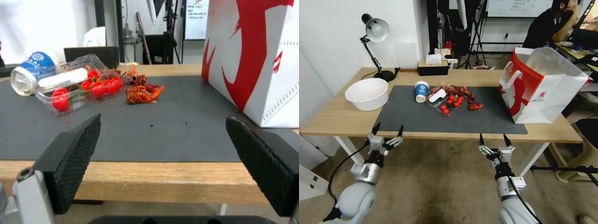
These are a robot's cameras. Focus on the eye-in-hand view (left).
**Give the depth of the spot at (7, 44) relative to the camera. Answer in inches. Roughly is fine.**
31

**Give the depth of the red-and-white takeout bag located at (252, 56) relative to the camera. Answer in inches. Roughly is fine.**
10

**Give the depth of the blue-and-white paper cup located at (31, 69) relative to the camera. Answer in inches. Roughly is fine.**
16

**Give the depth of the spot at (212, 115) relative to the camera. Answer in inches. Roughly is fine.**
11

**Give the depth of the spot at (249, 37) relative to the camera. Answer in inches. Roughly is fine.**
10

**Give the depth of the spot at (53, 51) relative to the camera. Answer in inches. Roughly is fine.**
29

